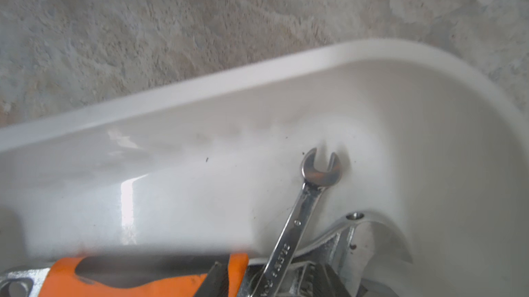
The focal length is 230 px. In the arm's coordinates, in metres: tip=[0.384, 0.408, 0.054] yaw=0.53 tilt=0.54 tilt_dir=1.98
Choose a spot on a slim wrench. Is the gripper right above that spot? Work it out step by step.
Slim wrench: at (293, 228)
Spot straight below the gripper: (271, 246)
Gap right in the image ≈ 0.012 m
Gap up in the image ≈ 0.008 m
Image right, in the arm's axes = (cos(yaw), sin(yaw)) = (cos(0.53), sin(0.53)) = (0.863, 0.506)
Image up, in the arm's axes = (-sin(yaw), cos(yaw)) = (-0.506, 0.863)
Move = gap right · image right + gap up · image up = 0.012 · (0.863, 0.506) + 0.008 · (-0.506, 0.863) = (0.006, 0.013) m
Target = tip + move = (0.384, 0.408) + (0.006, 0.013) = (0.390, 0.421) m
Length of the move = √(0.006² + 0.013²) = 0.014 m
Lined up (within 0.02 m)? 0.014 < 0.02, so yes
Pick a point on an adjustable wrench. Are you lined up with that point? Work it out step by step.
Adjustable wrench: at (136, 291)
Spot straight below the gripper: (271, 246)
Gap right in the image ≈ -0.061 m
Gap up in the image ≈ -0.014 m
Image right, in the arm's axes = (cos(yaw), sin(yaw)) = (cos(0.53), sin(0.53)) = (0.863, 0.506)
Image up, in the arm's axes = (-sin(yaw), cos(yaw)) = (-0.506, 0.863)
Move = gap right · image right + gap up · image up = -0.061 · (0.863, 0.506) + (-0.014) · (-0.506, 0.863) = (-0.046, -0.043) m
Target = tip + move = (0.384, 0.408) + (-0.046, -0.043) = (0.338, 0.365) m
Length of the move = √((-0.046)² + (-0.043)²) = 0.063 m
Lined up (within 0.02 m)? 0.063 ≥ 0.02, so no
